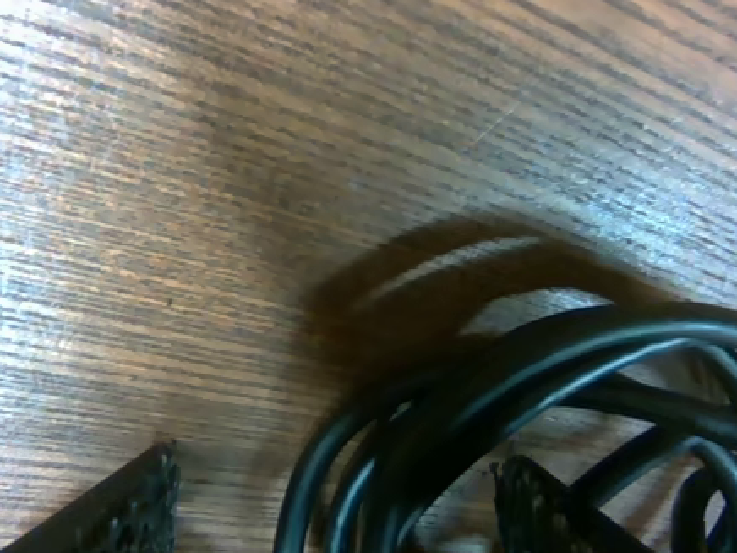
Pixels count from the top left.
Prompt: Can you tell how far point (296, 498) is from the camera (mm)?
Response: The depth is 98 mm.

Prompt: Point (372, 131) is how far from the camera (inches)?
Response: Point (372, 131) sits about 3.2 in away.

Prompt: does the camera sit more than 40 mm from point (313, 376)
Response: Yes.

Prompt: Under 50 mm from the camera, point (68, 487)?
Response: No.

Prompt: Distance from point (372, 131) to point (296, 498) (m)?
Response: Approximately 0.065 m.

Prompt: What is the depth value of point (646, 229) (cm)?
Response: Looks like 10.3 cm.

